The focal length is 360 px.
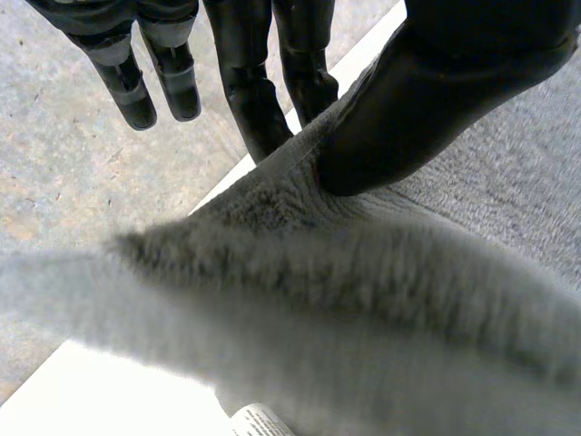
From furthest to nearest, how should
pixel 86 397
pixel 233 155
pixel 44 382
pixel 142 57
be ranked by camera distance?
pixel 233 155
pixel 142 57
pixel 44 382
pixel 86 397

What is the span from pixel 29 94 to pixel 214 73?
0.895 ft

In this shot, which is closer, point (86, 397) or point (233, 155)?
point (86, 397)

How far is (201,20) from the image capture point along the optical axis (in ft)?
1.942

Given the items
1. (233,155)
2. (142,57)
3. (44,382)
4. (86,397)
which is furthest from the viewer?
(233,155)

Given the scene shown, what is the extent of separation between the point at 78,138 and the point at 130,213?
129 mm

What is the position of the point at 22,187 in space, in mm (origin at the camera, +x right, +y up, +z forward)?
(-360, 45, 472)

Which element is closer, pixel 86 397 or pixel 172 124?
pixel 86 397

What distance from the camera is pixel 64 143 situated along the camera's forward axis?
495 mm

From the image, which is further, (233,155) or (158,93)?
(233,155)

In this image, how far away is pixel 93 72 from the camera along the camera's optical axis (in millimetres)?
508

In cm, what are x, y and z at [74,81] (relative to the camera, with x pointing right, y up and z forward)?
(-30.4, 19.7, 49.6)

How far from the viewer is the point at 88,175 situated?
0.516 metres

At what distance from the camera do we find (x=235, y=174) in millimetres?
622

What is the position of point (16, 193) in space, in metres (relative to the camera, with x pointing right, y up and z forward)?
(-0.365, 0.037, 0.469)

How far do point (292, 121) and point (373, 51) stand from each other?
0.229m

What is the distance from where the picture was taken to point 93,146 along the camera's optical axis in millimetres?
516

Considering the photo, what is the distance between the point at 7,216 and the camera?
0.466m

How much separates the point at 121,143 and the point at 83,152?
5.2 centimetres

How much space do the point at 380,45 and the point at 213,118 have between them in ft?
1.216

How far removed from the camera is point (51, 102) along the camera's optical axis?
483 millimetres

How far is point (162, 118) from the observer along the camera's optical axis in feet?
1.870

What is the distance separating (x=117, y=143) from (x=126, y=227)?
0.128 m
